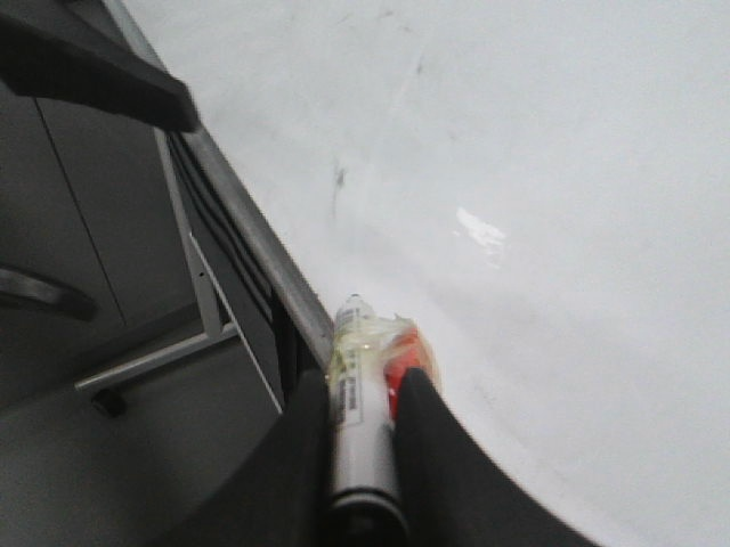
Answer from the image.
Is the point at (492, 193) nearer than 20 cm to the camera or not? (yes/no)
no
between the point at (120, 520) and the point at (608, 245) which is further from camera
The point at (120, 520) is further.
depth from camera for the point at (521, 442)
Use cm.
Depth: 22.7 cm.
